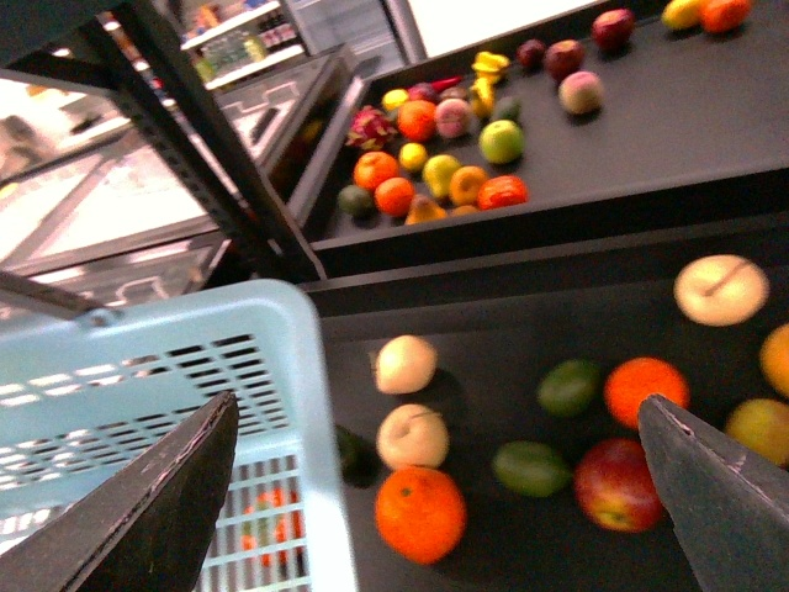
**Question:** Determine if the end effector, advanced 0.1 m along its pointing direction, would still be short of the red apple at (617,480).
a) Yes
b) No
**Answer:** a

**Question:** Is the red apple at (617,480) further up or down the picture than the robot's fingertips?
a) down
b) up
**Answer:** a

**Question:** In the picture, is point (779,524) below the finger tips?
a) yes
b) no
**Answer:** a

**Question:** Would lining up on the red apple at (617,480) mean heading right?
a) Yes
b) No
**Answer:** a

